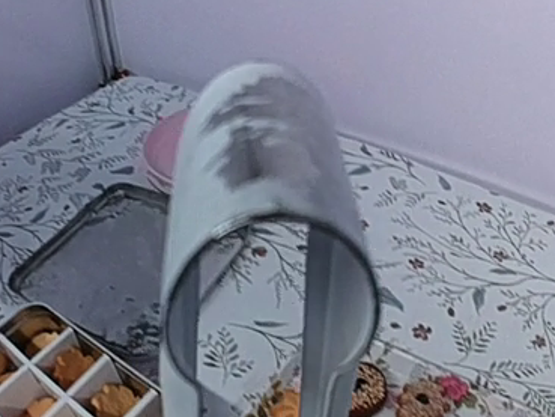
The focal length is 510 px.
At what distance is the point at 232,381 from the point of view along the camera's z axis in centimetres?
38.0

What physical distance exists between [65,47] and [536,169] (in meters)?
0.727

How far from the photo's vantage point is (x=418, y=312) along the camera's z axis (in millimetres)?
429

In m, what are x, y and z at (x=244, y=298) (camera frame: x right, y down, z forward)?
(-0.029, 0.079, 0.446)

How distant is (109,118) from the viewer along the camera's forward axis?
709 millimetres

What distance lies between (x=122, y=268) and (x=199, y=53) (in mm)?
401

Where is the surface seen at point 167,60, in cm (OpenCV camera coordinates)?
(-17.4, -23.8, 78.9)

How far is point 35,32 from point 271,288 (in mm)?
575

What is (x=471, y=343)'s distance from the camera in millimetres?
399

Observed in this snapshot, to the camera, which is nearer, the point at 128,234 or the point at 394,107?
the point at 128,234

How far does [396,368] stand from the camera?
377 mm

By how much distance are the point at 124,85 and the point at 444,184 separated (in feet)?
1.719

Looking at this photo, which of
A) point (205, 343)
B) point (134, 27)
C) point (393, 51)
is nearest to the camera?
point (205, 343)

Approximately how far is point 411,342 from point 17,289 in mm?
366

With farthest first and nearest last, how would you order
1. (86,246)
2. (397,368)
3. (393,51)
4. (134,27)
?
(134,27)
(393,51)
(86,246)
(397,368)

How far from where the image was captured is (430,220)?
1.714 feet

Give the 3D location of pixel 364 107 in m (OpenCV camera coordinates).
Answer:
(0.111, -0.127, 0.637)

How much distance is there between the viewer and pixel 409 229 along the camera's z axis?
51.1 centimetres

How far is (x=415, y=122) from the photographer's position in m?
0.607

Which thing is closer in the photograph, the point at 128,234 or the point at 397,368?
the point at 397,368

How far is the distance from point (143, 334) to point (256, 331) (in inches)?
3.73

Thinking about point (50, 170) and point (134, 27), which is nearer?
point (50, 170)

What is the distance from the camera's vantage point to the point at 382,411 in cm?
35.2
